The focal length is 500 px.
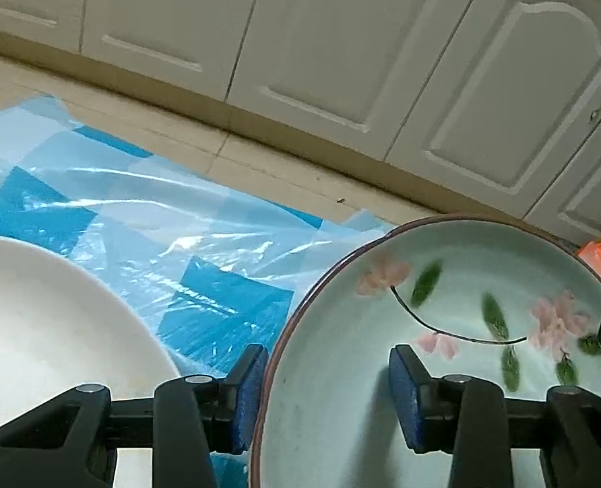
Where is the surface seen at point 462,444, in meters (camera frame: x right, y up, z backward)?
(0.026, -0.033, -0.074)

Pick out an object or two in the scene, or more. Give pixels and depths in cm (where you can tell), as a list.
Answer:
- checkered sheet (96, 207): 23.0 cm
- floral plate (453, 349)

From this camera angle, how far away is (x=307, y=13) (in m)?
0.892

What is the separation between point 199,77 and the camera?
104.7 cm

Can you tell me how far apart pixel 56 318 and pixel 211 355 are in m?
0.067

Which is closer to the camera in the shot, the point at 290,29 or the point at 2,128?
the point at 2,128

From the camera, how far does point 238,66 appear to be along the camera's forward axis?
1.007 m

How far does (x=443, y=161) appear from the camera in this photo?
3.459ft

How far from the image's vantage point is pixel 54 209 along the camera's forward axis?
0.722ft

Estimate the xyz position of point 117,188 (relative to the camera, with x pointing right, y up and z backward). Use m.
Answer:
(-0.094, 0.028, -0.242)

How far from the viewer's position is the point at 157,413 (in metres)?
0.087

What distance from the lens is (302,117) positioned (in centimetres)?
105.9

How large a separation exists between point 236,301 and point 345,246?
7.3cm

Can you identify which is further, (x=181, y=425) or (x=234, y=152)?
(x=234, y=152)

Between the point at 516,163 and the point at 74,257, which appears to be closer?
the point at 74,257

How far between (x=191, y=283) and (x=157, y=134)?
2.956 feet

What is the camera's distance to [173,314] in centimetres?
21.1

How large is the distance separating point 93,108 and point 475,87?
2.678 ft
